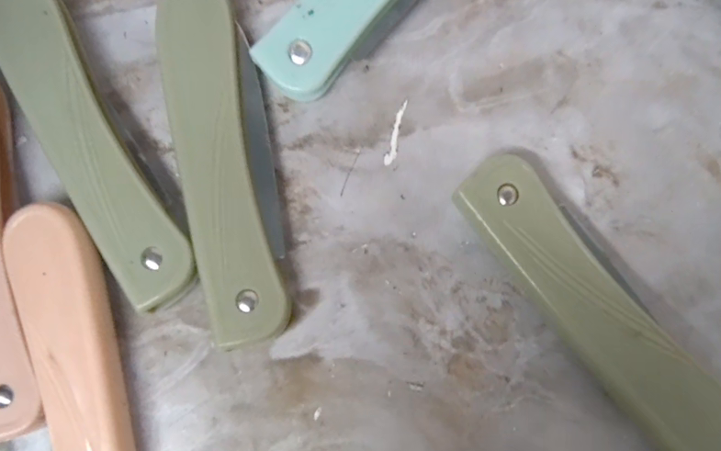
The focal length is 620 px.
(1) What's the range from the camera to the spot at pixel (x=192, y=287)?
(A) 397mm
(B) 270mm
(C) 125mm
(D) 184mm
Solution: (D) 184mm
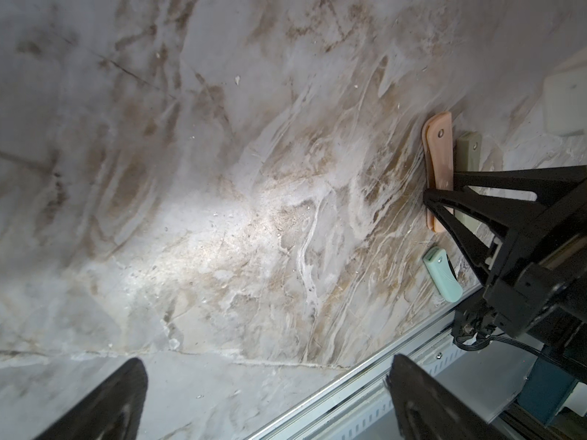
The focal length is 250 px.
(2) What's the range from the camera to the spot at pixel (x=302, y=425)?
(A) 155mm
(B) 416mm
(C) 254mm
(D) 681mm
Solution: (C) 254mm
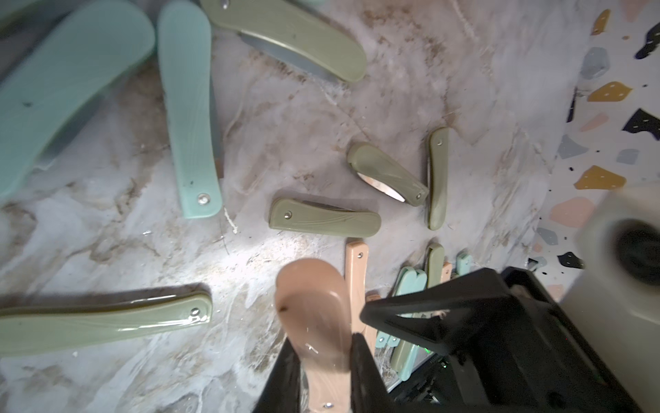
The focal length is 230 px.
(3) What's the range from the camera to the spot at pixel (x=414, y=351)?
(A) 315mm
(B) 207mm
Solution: (A) 315mm
